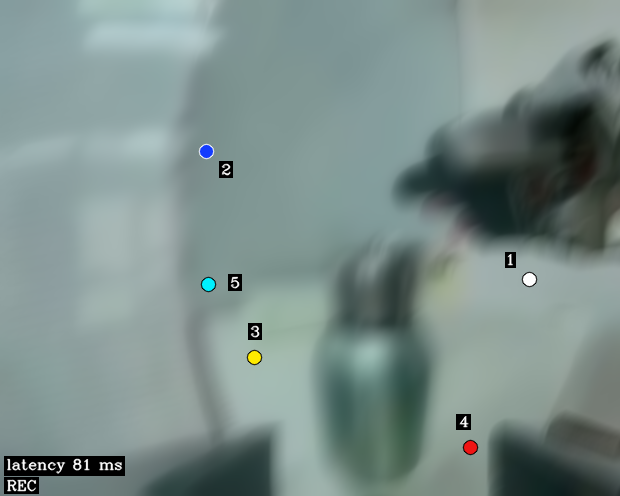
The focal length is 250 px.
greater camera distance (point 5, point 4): Point 5
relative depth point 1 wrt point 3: 35.3 centimeters
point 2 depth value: 56.2 centimeters
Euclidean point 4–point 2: 66.5 centimeters
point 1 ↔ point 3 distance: 94.5 centimeters
